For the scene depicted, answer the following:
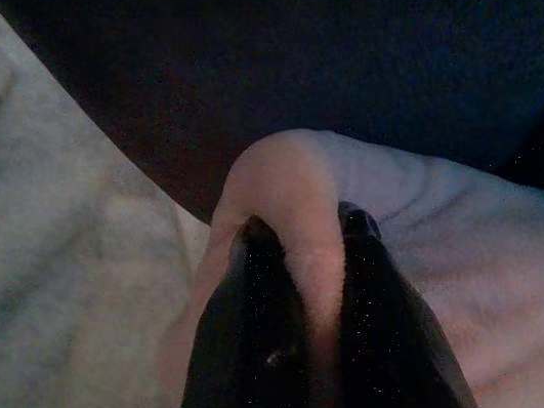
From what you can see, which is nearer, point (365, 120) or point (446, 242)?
point (446, 242)

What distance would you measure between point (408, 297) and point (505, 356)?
3.6cm

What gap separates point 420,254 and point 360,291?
0.04 metres

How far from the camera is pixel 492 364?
8.3 cm

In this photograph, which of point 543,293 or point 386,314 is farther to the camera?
point 543,293

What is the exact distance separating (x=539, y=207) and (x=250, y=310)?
9.5 cm

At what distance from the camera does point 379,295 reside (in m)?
0.06

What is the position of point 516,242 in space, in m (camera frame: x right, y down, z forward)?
(0.062, 0.010, 0.104)

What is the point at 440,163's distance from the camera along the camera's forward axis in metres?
0.12

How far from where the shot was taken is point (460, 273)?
0.316ft

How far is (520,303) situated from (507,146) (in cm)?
6.5

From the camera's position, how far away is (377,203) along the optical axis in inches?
4.18

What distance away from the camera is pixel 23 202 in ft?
1.47

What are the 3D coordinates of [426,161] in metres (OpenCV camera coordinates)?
(0.044, -0.012, 0.119)

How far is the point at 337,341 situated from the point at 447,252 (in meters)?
0.05

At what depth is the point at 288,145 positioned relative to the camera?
9.1 centimetres

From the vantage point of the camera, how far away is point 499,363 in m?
0.08

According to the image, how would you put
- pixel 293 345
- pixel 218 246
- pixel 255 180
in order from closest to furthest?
pixel 293 345 < pixel 255 180 < pixel 218 246

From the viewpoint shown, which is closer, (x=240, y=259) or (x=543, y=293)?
(x=240, y=259)

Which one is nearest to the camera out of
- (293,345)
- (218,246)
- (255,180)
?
(293,345)

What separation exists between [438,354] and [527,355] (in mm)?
39

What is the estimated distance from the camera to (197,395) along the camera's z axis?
0.06 metres

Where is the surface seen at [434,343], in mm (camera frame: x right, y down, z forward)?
(24, 21, 61)
